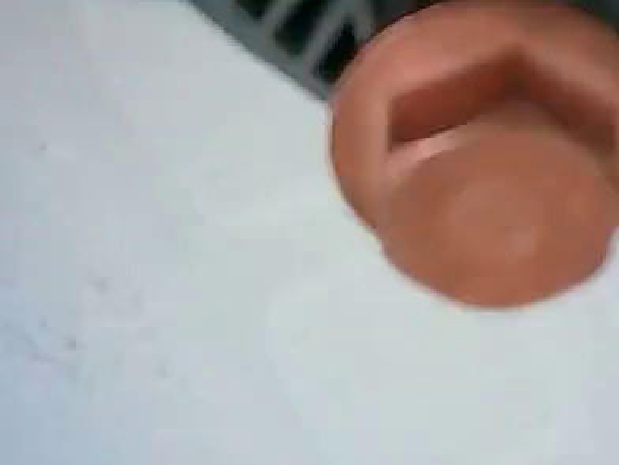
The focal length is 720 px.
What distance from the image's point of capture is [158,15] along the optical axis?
255mm

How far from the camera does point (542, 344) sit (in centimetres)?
24.8

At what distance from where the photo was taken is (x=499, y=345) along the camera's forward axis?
0.247 meters

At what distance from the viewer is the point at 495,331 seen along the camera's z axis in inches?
9.75

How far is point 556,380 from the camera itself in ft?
0.806

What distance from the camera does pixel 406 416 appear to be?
0.239 metres

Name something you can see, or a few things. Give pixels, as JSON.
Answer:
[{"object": "copper bolt", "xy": [501, 158]}]
